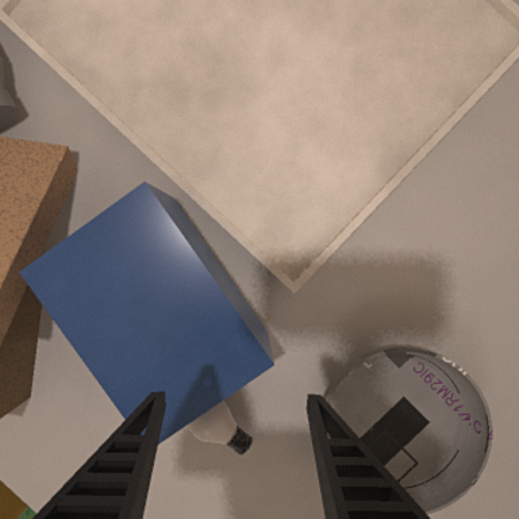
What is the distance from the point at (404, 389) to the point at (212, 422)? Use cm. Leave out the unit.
12.9
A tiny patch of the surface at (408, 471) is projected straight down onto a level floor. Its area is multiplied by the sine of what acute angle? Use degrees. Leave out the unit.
89
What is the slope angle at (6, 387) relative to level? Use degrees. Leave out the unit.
90
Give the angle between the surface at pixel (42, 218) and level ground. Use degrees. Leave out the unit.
90
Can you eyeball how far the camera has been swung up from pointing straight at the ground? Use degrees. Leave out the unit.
3
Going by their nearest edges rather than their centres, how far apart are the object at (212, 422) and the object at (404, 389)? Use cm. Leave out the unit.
4.1
